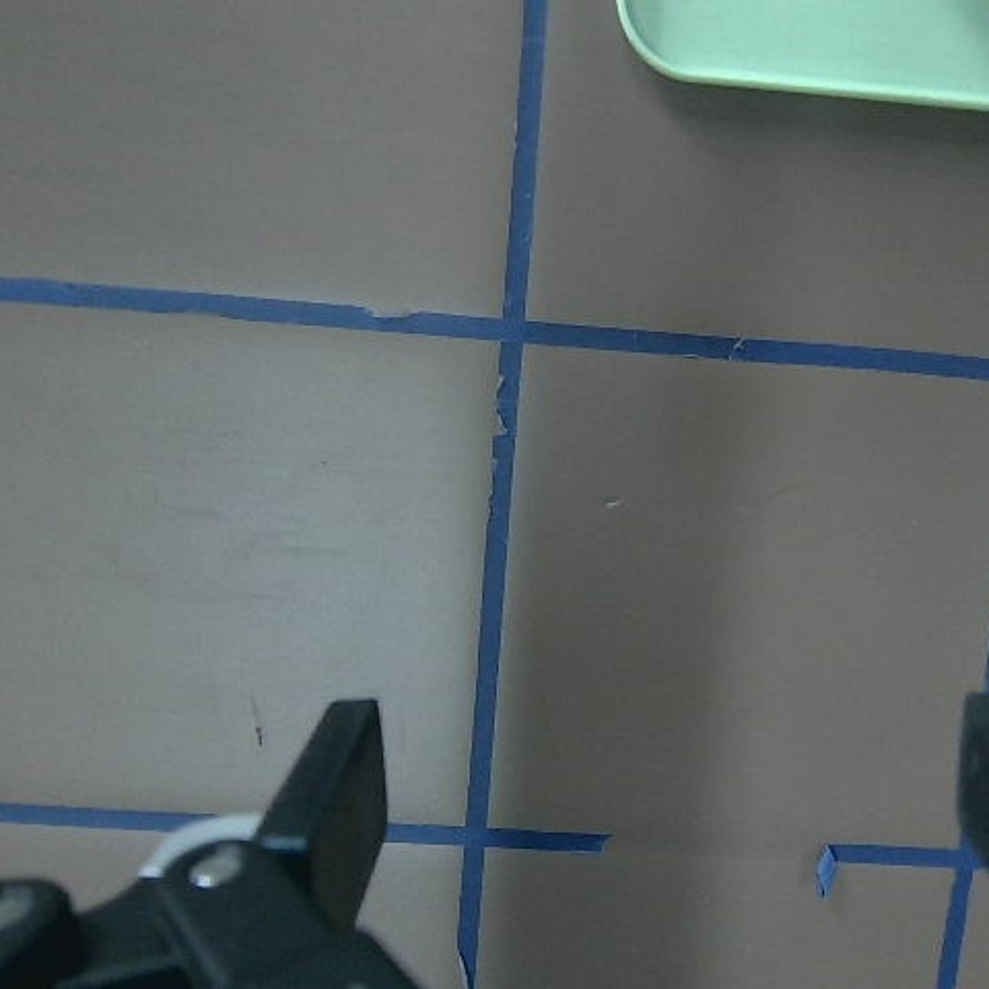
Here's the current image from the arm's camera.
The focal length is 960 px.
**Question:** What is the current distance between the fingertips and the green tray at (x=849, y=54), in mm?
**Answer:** 348

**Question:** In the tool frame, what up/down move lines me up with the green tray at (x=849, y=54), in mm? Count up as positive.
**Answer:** 168

